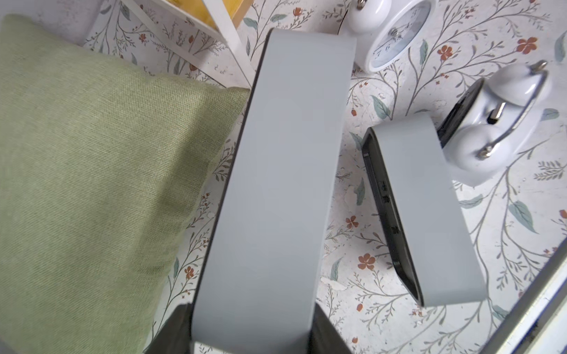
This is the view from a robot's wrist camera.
(1) At what distance from the camera does the point at (61, 321) appear? Measure in millimeters.
Solution: Roughly 213 mm from the viewpoint.
(2) The point at (225, 25) or the point at (482, 40): which one is nearer the camera?
Solution: Should be the point at (225, 25).
(3) Tell me how far into the scene the point at (1, 72) sits, measured from the camera. Measure in millimeters.
Solution: Around 225 mm.
(4) I need the actual distance from the point at (225, 25) to the point at (219, 5), not the on-screen one. Measure in millimeters.
Solution: About 15 mm apart.
(5) Can you see whether the point at (219, 5) or the point at (498, 34) is farther from the camera?
Solution: The point at (498, 34) lies farther out.
(6) Camera-to-point at (14, 148) range? Measure in millimeters.
Solution: The point at (14, 148) sits about 203 mm away.
